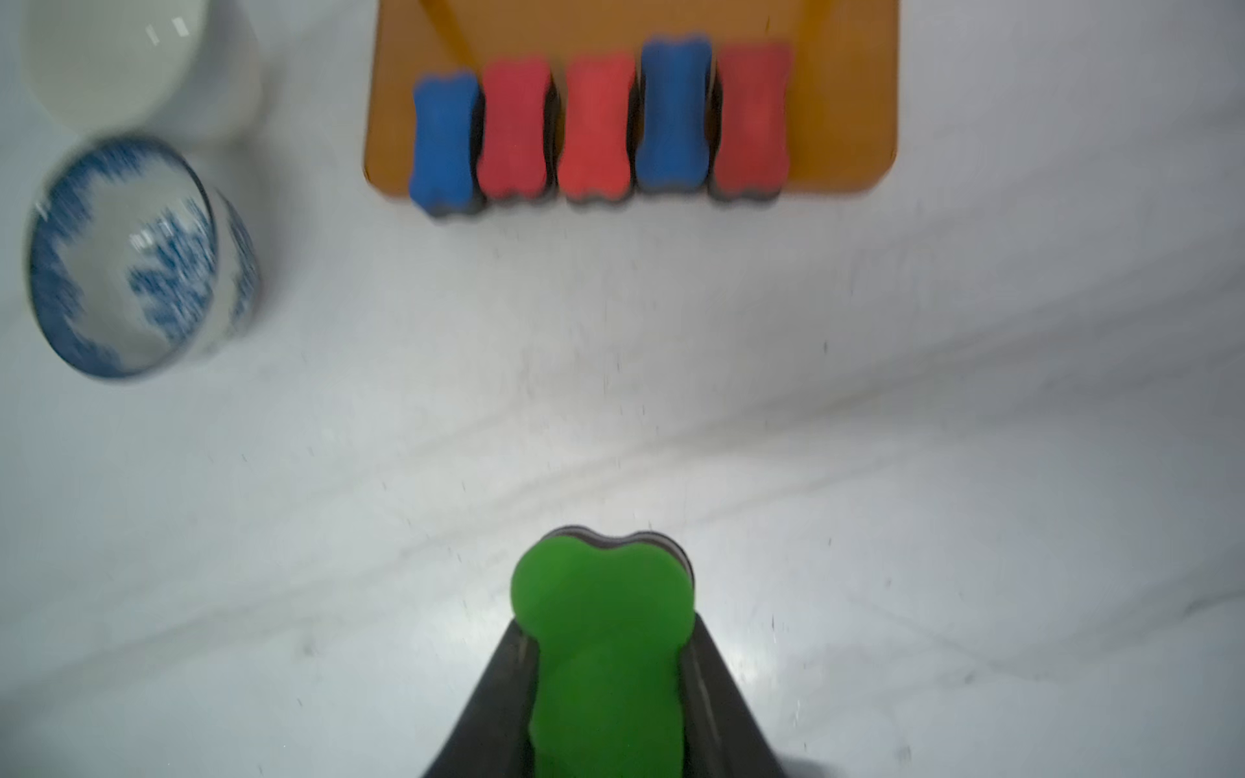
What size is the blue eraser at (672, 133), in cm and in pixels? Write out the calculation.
Real size ≈ 7.1 cm
Edges: (671, 190), (674, 40)
Size in the image = sqrt((674 - 671)^2 + (190 - 40)^2) = 150 px
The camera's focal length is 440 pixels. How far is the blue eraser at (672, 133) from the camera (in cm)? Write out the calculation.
Distance from the camera = focal length * real size / size in the image = 440 * 7.1 / 150 = 20.8 cm
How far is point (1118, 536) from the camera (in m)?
0.203
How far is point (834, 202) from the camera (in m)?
0.234
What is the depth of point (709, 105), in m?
0.220
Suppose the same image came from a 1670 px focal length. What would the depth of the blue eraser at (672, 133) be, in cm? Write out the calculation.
Distance from the camera = focal length * real size / size in the image = 1670 * 7.1 / 150 = 79.0 cm
